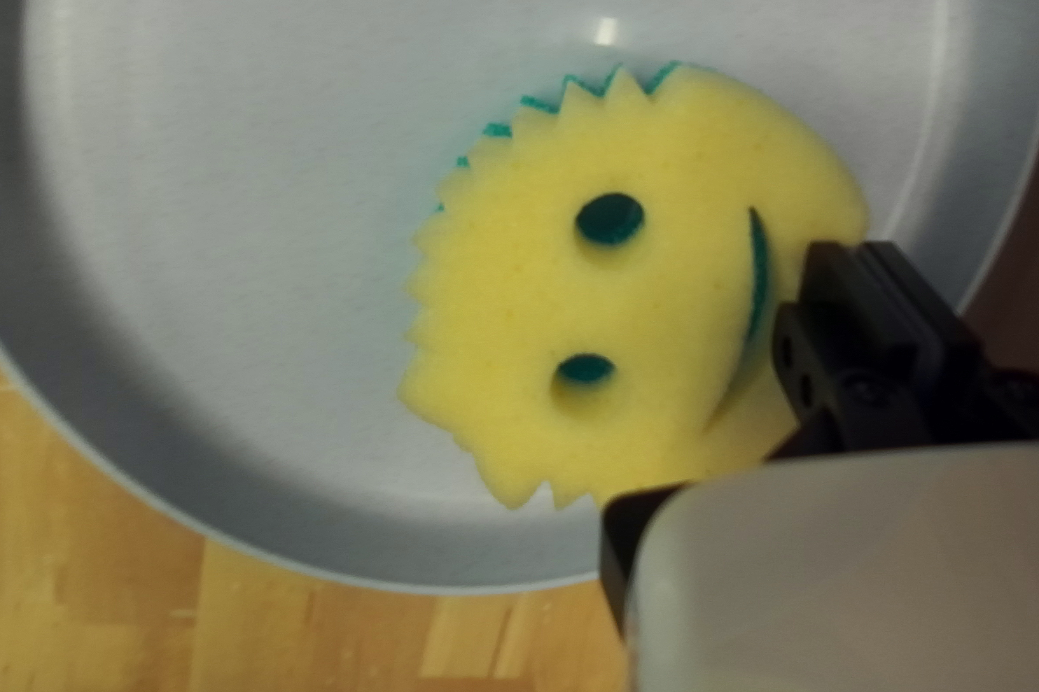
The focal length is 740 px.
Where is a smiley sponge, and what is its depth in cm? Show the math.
Pixel: (641, 202)
Endpoints: (548, 481), (701, 69)
Span in pixels = sqrt((701 - 548)^2 + (481 - 69)^2) = 439 px
True span ≈ 9.5 cm
Depth = focal length * true span / span in pixels = 740 * 9.5 / 439 = 16.0 cm
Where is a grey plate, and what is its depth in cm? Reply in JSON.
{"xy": [188, 105], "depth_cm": 16.6}
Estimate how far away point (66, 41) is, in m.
0.157
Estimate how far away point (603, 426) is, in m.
0.168
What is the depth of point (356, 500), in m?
0.211
